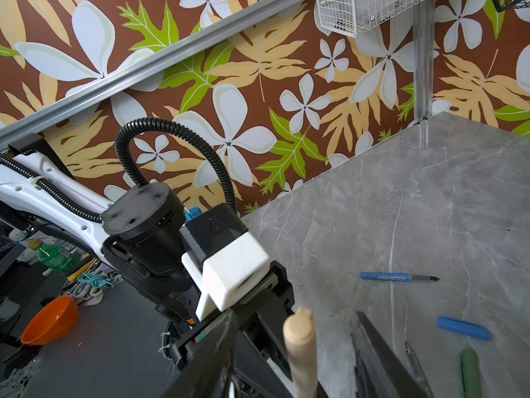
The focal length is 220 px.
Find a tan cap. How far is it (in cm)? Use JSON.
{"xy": [300, 344], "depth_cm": 8.3}
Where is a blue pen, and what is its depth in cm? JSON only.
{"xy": [398, 276], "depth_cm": 37.9}
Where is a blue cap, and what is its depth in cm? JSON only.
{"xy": [464, 328], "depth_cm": 30.0}
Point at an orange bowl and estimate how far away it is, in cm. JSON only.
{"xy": [50, 320], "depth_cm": 58.1}
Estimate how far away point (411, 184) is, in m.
0.52
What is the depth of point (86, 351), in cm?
51.6
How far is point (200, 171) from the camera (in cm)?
62.3
